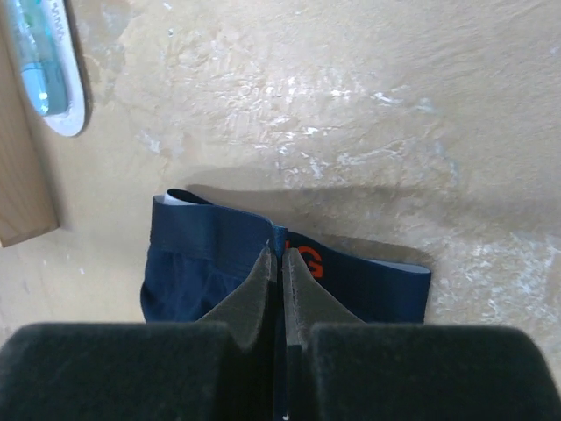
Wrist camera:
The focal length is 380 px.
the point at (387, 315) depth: 7.2 inches.
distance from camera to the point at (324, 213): 7.7 inches.
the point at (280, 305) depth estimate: 3.8 inches.
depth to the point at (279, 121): 7.6 inches.
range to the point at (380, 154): 6.7 inches.
